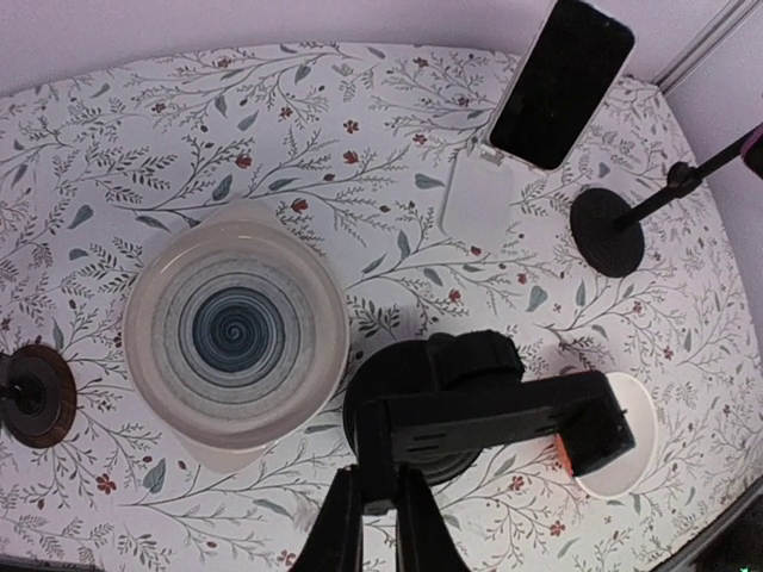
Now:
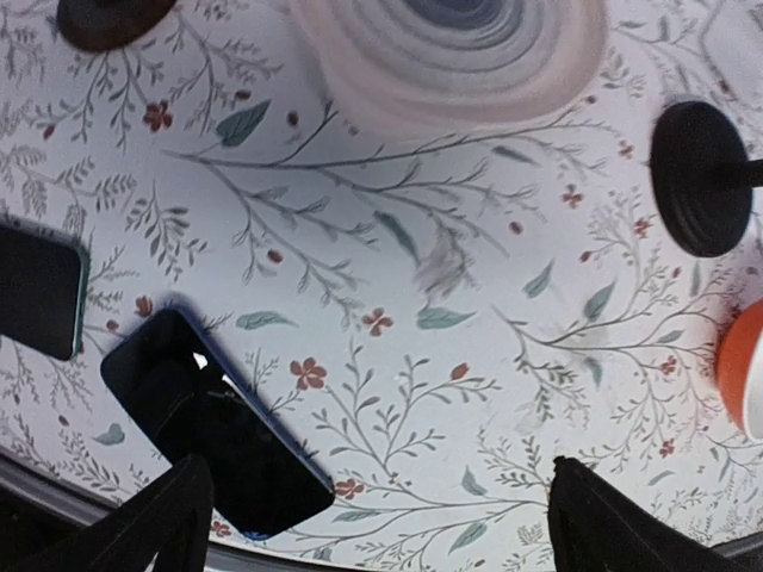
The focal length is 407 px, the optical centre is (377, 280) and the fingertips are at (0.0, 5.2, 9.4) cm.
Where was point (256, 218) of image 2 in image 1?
[191, 528]
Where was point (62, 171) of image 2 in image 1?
[63, 528]
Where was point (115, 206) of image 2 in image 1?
[107, 542]
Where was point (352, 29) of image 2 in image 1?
[180, 394]
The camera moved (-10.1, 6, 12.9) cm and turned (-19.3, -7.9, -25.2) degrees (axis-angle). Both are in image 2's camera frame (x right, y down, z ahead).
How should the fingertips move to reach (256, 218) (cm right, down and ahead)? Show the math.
Same point in image 1: (191, 528)
Lens distortion: too large to triangulate
Depth ≈ 19.9 cm
Right of the camera ≈ -6.1 cm
Down from the camera ≈ -3.1 cm
Offset = (right, down, depth) − fingertips = (-6.1, -3.1, 19.9) − (0.0, 5.2, 9.4) = (-6.1, -8.3, 10.5) cm
Between the fingers? no
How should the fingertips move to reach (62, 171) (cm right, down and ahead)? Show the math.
Same point in image 1: (63, 528)
Lens distortion: too large to triangulate
Depth ≈ 18.3 cm
Right of the camera ≈ -18.5 cm
Down from the camera ≈ -6.4 cm
Offset = (right, down, depth) − fingertips = (-18.5, -6.4, 18.3) − (0.0, 5.2, 9.4) = (-18.5, -11.6, 8.9) cm
Between the fingers? no
